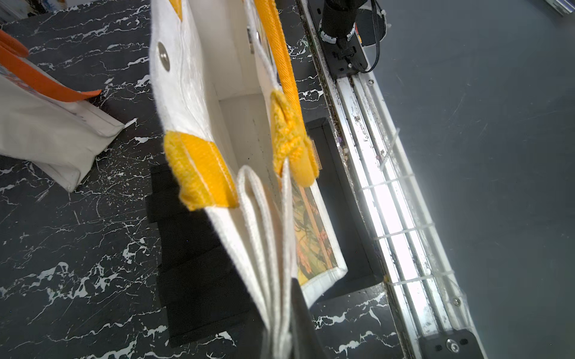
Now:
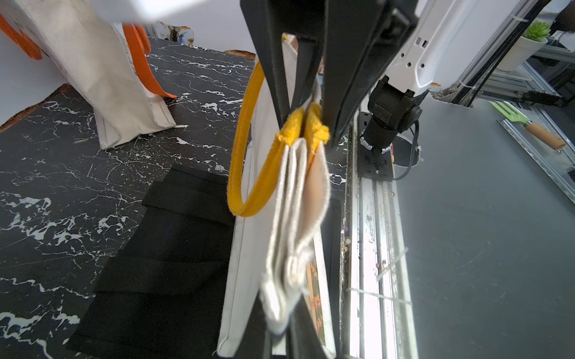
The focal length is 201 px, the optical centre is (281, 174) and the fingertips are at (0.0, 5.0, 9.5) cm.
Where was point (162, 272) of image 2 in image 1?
[205, 264]
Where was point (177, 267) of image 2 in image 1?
[215, 253]
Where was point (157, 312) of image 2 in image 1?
[220, 290]
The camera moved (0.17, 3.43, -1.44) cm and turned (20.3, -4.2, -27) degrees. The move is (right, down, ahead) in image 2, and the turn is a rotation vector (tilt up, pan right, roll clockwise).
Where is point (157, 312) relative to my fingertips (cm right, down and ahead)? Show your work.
Match in image 1: (220, 290)
Lens distortion: small
With the camera's turn undone = (220, 290) rotated by (-20.3, 4.2, 27) degrees = (144, 350)
Disparity in y = 350 − 312 = 38 px
Pixels from centre = 350 − 174 = 176 px
Depth = (focal length × move down − pixels from centre × move ahead) ÷ disparity = (201 × 3.43 − 176 × (-1.44)) ÷ 38 = (689.43 − (-253.44)) ÷ 38 = 942.87 ÷ 38 = 24.8 cm
Right of the camera ≈ -15.2 cm
Down from the camera ≈ 15.9 cm
Offset = (right, down, depth) − fingertips = (-15.2, 15.9, 24.8) − (0.0, 5.0, 9.5) = (-15.2, 10.9, 15.3) cm
Between the fingers? no
